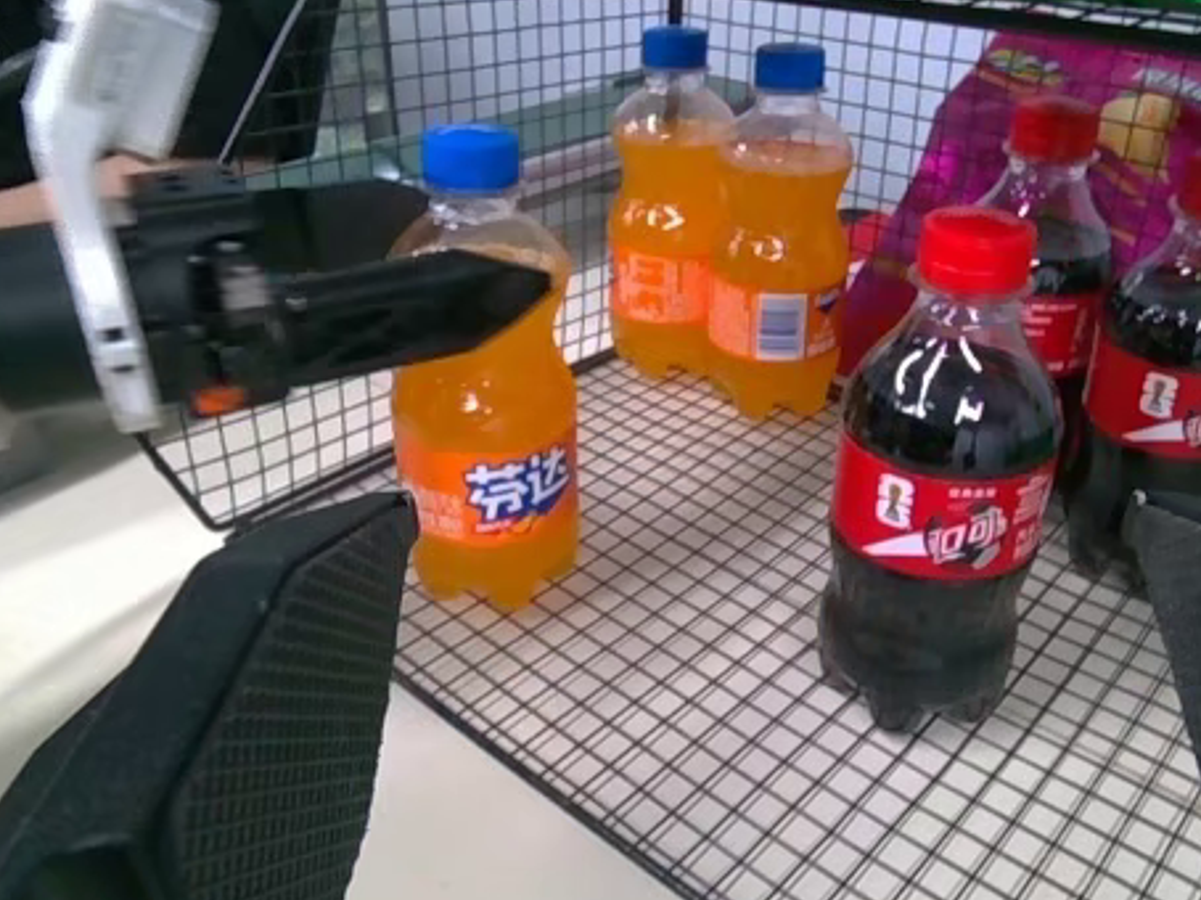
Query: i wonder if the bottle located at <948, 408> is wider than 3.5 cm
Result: Yep
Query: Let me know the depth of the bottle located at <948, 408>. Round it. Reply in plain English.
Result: Its depth is about 27 cm.
